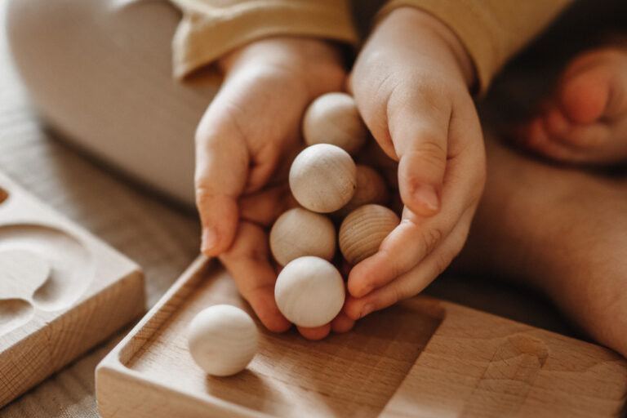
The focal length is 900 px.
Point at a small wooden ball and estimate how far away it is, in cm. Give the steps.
Location: (222, 340)
Endpoints: (220, 304), (225, 375)
Apparent size = sqrt((225 - 220)^2 + (375 - 304)^2) = 71 px
Physical size ≈ 2.5 cm
Distance from the camera = focal length * physical size / apparent size = 900 * 2.5 / 71 = 31.7 cm
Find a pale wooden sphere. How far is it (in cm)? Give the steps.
Location: (309, 291)
Endpoints: (295, 260), (324, 323)
Apparent size = sqrt((324 - 295)^2 + (323 - 260)^2) = 69 px
Physical size ≈ 2.5 cm
Distance from the camera = focal length * physical size / apparent size = 900 * 2.5 / 69 = 32.6 cm
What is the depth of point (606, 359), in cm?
34.0
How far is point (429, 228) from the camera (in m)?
0.329
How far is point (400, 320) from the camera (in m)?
0.360
